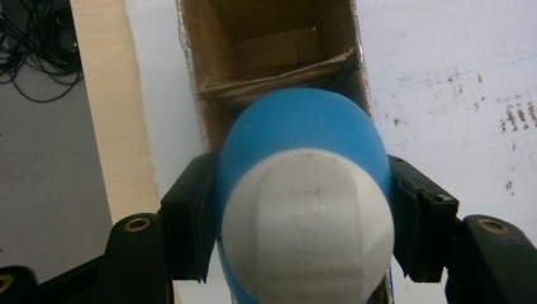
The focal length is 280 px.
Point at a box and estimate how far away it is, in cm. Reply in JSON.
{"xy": [267, 46], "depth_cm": 32.7}
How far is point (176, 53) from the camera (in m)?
0.349
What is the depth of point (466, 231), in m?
0.067
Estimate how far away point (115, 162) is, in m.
0.379
